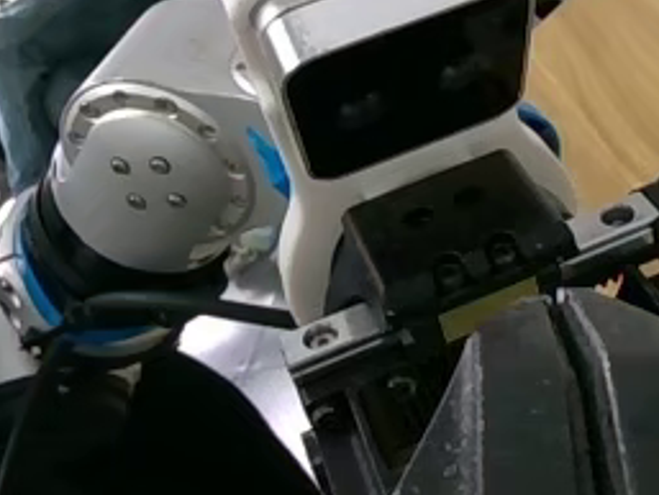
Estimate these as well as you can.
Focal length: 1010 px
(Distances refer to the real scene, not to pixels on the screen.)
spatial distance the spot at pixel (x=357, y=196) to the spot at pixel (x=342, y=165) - 12 mm.
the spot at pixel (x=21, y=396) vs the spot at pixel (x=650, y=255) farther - The spot at pixel (x=21, y=396).
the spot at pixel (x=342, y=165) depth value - 181 mm.
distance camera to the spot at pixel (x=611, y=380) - 76 mm.
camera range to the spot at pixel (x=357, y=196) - 191 mm.
